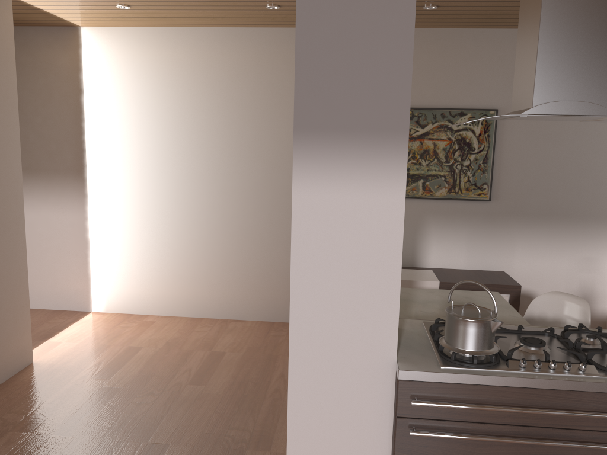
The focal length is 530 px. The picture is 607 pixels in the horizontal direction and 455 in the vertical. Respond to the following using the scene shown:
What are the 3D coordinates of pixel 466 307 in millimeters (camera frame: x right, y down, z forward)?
(628, 310, 2028)

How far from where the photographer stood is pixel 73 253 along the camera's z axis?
5129mm

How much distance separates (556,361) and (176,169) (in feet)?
12.4

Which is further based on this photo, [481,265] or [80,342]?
[481,265]

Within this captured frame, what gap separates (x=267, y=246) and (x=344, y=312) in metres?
3.05

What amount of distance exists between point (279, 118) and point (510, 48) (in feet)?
6.78

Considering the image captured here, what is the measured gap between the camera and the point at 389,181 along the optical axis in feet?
6.03

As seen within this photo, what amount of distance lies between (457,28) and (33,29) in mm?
3818

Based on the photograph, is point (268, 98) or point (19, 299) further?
point (268, 98)

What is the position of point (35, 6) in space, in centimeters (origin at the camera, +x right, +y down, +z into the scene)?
(-210, -173, 411)

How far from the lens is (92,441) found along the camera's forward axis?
117 inches

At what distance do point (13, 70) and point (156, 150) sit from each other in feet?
4.78

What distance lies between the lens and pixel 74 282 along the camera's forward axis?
204 inches

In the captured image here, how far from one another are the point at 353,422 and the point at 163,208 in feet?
11.4

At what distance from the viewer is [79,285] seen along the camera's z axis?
517cm

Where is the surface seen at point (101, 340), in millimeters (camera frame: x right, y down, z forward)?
(-1717, 963, 4460)

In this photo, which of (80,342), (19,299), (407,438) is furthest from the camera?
(80,342)

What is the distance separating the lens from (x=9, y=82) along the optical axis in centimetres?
360

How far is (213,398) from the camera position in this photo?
3.50 meters

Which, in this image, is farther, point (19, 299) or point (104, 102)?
point (104, 102)

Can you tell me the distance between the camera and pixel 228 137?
482cm

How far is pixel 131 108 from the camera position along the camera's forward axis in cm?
486

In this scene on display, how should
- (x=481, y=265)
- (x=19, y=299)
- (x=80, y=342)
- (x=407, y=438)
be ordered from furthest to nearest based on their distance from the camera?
(x=481, y=265) > (x=80, y=342) > (x=19, y=299) > (x=407, y=438)
